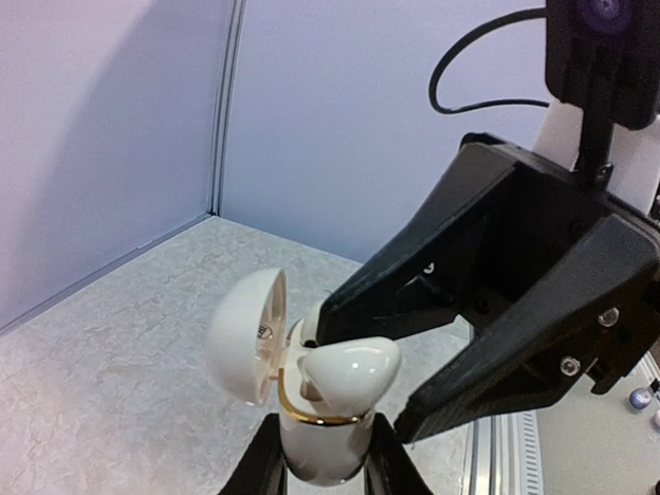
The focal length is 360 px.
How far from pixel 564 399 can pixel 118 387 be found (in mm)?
736

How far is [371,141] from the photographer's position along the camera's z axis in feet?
2.656

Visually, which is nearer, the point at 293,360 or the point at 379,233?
the point at 293,360

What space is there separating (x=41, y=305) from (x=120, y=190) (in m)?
0.281

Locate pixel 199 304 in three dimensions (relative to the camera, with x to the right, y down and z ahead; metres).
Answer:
(-0.234, 0.102, 0.613)

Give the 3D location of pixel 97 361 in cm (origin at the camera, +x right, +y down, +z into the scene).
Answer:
(-34.0, 16.8, 43.6)

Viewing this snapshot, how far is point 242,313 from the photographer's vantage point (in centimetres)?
8.1

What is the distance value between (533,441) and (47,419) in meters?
0.688

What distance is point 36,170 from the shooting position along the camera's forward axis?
1.450 ft

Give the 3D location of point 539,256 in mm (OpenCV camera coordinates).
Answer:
(70, 3, 107)

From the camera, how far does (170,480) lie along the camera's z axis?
31.8cm

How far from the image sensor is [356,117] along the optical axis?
800 millimetres

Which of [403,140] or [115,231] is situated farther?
[403,140]

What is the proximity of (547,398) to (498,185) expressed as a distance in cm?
7.0

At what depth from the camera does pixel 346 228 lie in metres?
0.911

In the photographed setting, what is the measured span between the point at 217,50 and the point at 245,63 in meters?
0.085

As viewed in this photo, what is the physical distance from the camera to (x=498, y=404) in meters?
0.082

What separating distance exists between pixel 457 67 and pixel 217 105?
0.606 m

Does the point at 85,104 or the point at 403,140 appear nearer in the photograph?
the point at 85,104

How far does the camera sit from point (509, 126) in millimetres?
697

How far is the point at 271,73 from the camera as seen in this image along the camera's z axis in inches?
32.42

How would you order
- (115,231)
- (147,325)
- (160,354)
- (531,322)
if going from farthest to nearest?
1. (115,231)
2. (147,325)
3. (160,354)
4. (531,322)

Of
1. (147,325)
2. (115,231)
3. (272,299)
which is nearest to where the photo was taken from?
(272,299)
